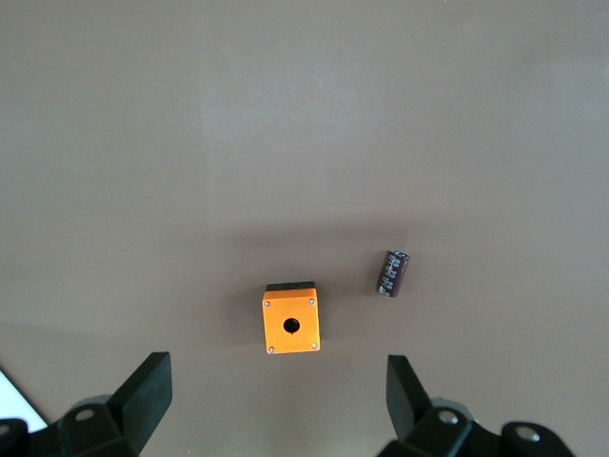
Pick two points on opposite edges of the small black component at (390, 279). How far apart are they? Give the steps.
True size ≈ 6.5 cm
Edge pixels: (385, 295), (399, 252)
Size in the image = √((399 − 385)² + (295 − 252)²) = 45 px
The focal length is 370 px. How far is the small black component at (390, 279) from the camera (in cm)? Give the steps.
Distance = focal length × true size / size in the image = 370 × 6.5 / 45 = 53.4 cm
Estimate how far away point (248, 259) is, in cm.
53.2
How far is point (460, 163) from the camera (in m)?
0.510
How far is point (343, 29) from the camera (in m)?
0.473
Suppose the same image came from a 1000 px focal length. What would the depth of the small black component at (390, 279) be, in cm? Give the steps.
Distance = focal length × true size / size in the image = 1000 × 6.5 / 45 = 144.4 cm
